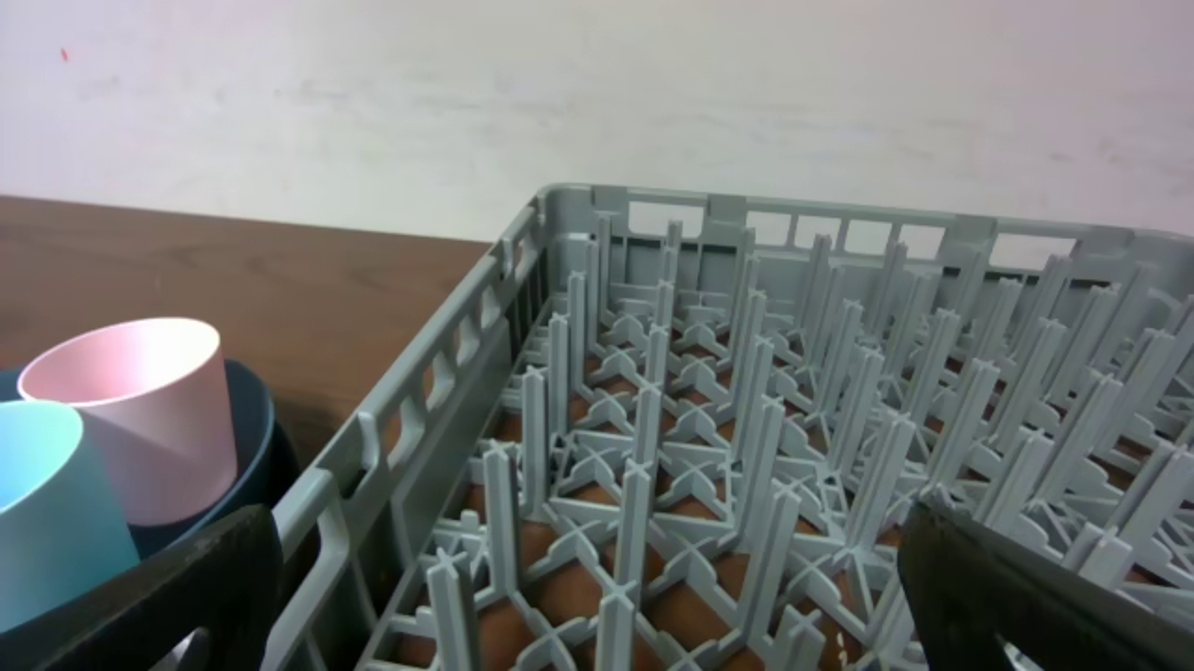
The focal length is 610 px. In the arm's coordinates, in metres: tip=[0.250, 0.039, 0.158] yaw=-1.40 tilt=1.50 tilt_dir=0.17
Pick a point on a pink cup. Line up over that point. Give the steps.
Pink cup: pixel (138, 420)
Spot straight below the gripper: below the picture
Offset right in the picture ≈ -0.190 m
Offset up in the picture ≈ 0.134 m
Picture right, in the arm's axes = (cos(yaw), sin(yaw)) = (cos(-1.40), sin(-1.40)) = (0.170, -0.985)
Picture up, in the arm's axes = (-sin(yaw), cos(yaw)) = (0.985, 0.170)
Move = offset right * picture right + offset up * picture up = -0.190 * (0.170, -0.985) + 0.134 * (0.985, 0.170) = (0.100, 0.210) m
New position = tip + move = (0.250, 0.039) + (0.100, 0.210) = (0.350, 0.249) m
Distance to move = sqrt(0.100^2 + 0.210^2) = 0.233 m
Lined up to begin with (within 0.02 m)? 0.233 >= 0.02, so no
